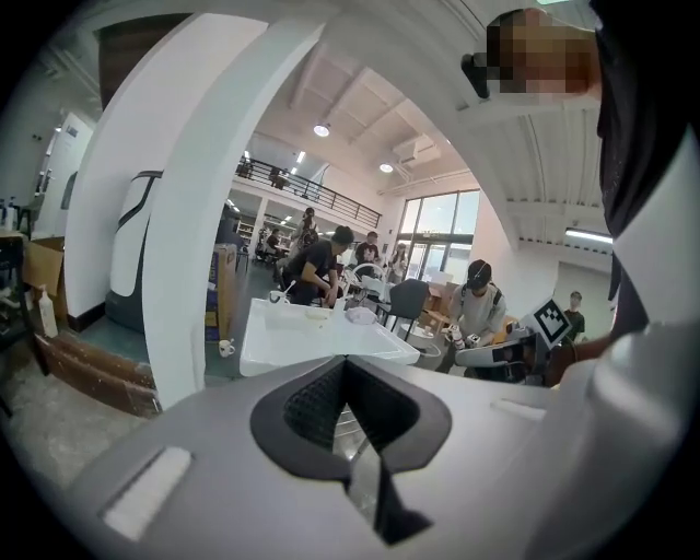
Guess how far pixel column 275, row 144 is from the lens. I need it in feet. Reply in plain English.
Approximately 16.6 ft.

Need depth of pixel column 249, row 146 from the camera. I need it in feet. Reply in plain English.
Somewhere near 15.8 ft.

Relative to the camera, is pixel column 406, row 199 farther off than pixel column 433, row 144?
yes

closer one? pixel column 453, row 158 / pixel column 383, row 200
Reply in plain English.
Should be pixel column 453, row 158.

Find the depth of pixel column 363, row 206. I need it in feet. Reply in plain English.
About 23.2 ft.

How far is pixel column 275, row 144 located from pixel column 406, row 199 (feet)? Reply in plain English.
I'd say 19.2 ft.

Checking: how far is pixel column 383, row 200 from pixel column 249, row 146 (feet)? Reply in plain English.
Around 20.5 ft.

